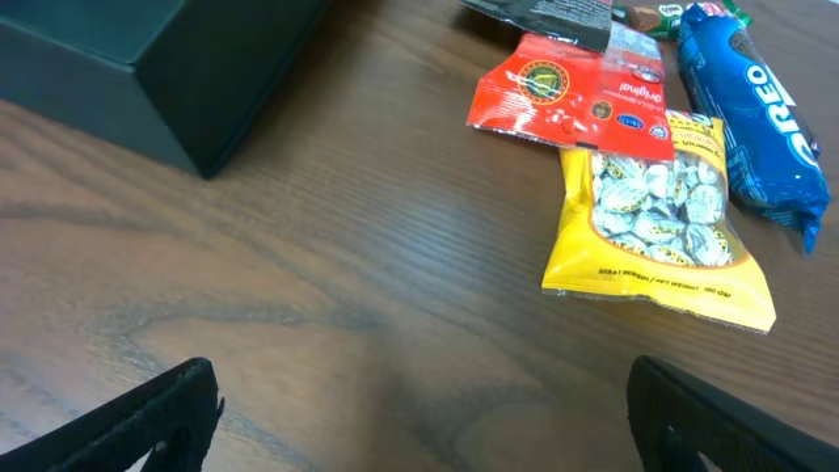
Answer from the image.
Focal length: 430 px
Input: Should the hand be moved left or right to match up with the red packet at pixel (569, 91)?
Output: Right.
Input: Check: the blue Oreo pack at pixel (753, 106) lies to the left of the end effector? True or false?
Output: False.
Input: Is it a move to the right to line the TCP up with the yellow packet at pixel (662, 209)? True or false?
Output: True.
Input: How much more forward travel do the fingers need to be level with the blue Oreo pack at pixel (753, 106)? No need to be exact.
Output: 8 in.
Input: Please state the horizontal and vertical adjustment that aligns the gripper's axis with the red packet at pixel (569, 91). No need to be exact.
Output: Right by 3 in, then up by 2 in.
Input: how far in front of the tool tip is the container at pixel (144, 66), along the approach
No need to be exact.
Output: 4 in.
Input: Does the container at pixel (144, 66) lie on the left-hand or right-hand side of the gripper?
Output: Left.
